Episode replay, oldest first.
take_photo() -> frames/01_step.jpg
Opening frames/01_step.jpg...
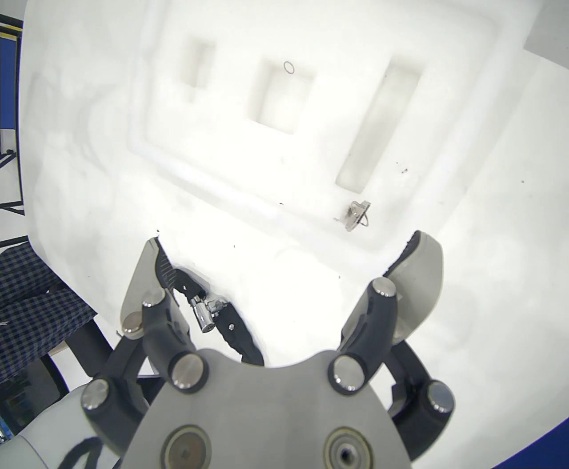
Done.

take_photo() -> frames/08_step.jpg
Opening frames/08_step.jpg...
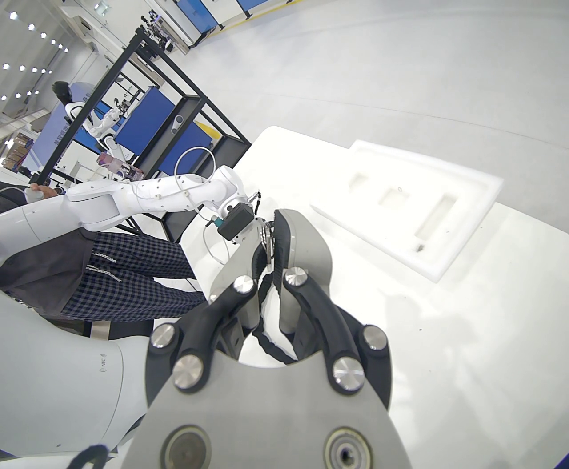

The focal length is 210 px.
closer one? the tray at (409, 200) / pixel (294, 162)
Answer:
The tray at (409, 200).
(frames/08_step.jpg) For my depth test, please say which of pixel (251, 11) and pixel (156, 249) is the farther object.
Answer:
Pixel (251, 11).
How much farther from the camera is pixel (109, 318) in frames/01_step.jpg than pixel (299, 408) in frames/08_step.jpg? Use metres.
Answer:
0.390 meters.
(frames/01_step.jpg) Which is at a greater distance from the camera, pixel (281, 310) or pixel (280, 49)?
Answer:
Pixel (281, 310).
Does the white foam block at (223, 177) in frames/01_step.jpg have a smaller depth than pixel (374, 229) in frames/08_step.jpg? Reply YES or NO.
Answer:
YES.
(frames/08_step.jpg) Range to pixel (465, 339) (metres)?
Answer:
Approximately 0.300 meters.
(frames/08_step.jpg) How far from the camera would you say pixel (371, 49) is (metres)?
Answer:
Approximately 1.688 meters.
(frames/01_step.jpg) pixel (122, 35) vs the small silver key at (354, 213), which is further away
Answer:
Pixel (122, 35).
